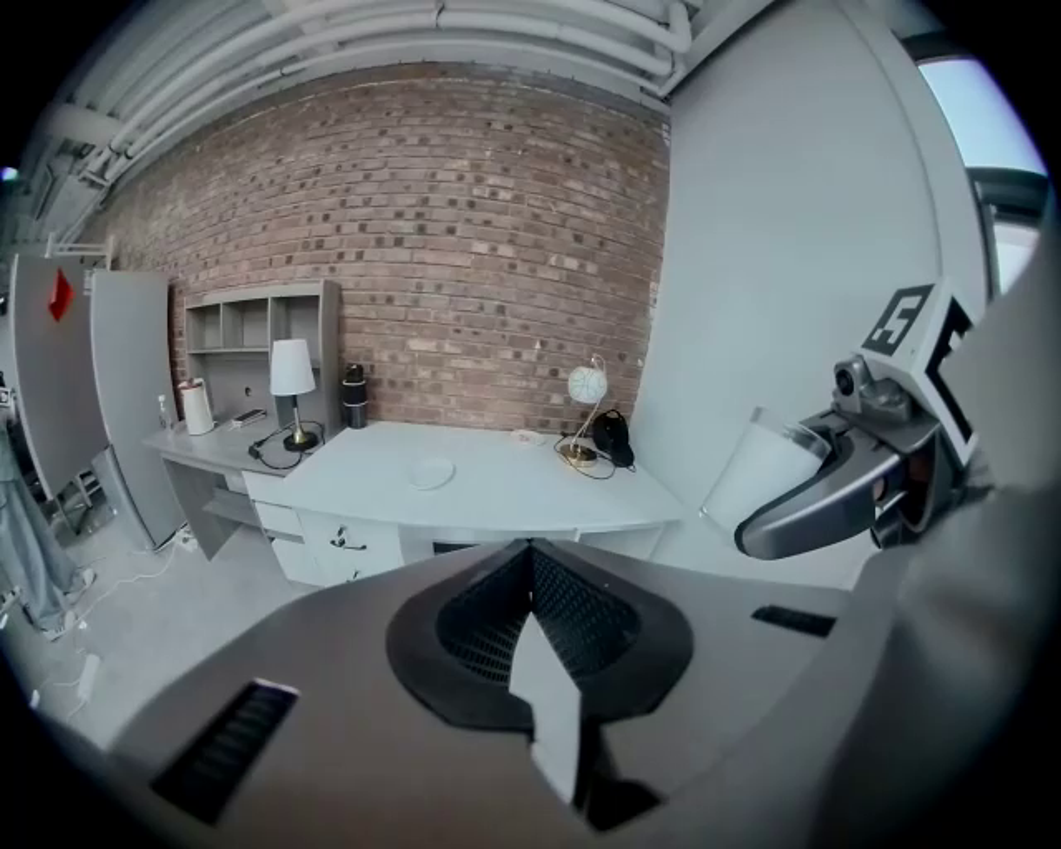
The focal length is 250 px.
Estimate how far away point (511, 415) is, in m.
1.108
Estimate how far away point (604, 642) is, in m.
0.057
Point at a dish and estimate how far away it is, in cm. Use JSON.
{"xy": [433, 476], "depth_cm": 68.6}
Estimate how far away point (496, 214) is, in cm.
81.7
